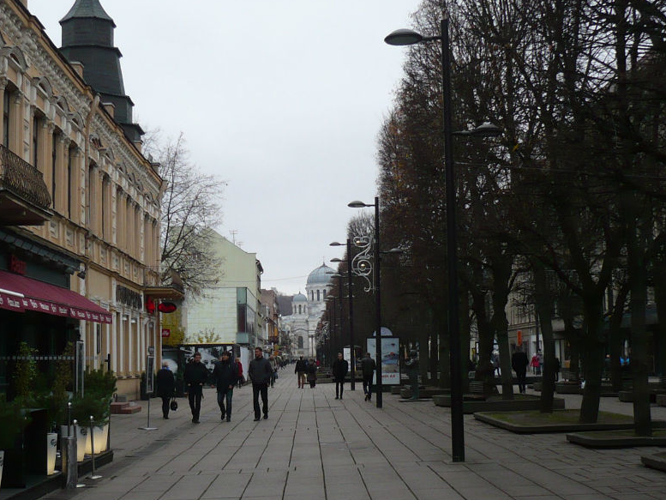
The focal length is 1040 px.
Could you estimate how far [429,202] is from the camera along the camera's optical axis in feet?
100

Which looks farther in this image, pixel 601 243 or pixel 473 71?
pixel 601 243

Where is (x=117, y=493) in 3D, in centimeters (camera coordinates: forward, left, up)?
(1318, 276, -311)

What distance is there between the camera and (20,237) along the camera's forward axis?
2242cm

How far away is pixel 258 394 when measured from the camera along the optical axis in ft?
95.2

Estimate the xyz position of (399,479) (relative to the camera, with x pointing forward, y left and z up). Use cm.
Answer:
(1387, -86, -303)

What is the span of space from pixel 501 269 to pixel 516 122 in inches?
246

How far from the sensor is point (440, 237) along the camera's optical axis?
101 feet

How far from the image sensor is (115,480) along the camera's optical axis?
14.6m

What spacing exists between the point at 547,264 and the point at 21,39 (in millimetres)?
13391

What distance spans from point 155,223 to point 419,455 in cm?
3277

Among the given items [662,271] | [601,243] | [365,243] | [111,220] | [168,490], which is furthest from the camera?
[365,243]

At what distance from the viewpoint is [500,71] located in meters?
23.6

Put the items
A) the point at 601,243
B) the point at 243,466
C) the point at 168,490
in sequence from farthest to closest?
the point at 601,243 → the point at 243,466 → the point at 168,490

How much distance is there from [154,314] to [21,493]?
33420mm

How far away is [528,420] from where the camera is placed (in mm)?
22693

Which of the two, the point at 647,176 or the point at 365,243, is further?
the point at 365,243

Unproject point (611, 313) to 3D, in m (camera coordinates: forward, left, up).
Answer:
(26.33, -6.85, -1.56)

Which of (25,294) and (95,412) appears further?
(25,294)

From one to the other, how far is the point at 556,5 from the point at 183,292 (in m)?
33.7

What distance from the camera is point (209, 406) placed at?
36642 mm

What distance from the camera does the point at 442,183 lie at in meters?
28.9

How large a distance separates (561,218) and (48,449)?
1045 centimetres
